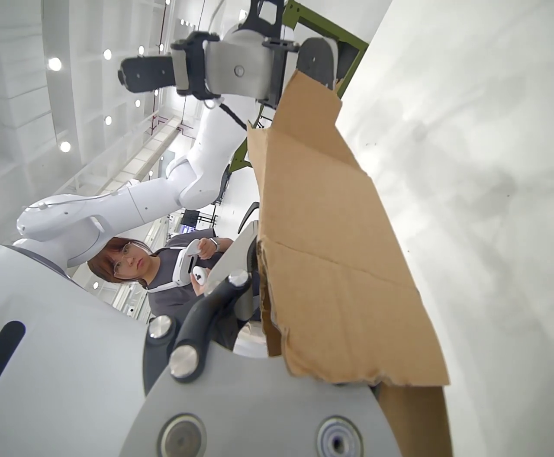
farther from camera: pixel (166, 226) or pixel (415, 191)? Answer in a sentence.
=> Pixel (166, 226) is farther.
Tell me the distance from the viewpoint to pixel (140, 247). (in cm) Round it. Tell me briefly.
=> Approximately 84 cm.
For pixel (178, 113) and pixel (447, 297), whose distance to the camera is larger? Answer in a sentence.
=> It would be pixel (178, 113).
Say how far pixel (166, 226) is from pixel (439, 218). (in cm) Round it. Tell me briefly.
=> About 617 cm apart.
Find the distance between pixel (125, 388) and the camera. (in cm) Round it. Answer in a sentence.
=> It's 26 cm away.
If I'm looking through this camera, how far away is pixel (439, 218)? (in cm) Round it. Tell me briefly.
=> Maybe 23 cm.
